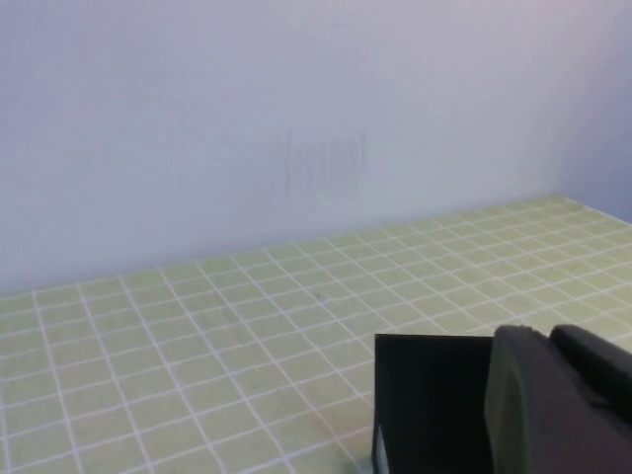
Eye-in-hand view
**Checking: how far is the surface at x=117, y=101 from my camera right now?
A) 0.691 meters
B) 3.108 meters
C) 1.466 meters
D) 0.326 meters**
A

**Which sits further from the lens, the surface at x=179, y=449 or the surface at x=321, y=241?
A) the surface at x=179, y=449
B) the surface at x=321, y=241**
B

**Which is closer to the camera if you compare the surface at x=309, y=170 and the surface at x=179, y=323?
A) the surface at x=309, y=170
B) the surface at x=179, y=323**
B

**Given 0.2 meters, is the surface at x=86, y=457 nearer the camera than that?
A) Yes
B) No**
B

**i need the depth for the surface at x=446, y=246
A) 0.889 meters
B) 1.886 meters**
A

**How far is it from the surface at x=117, y=101 over to the surface at x=309, y=170?
A) 0.189 meters
B) 0.282 meters
C) 0.419 meters**
B

**How far are the surface at x=86, y=457 and the surface at x=446, y=246 from each other?
A) 0.582 meters
B) 0.299 meters**
A

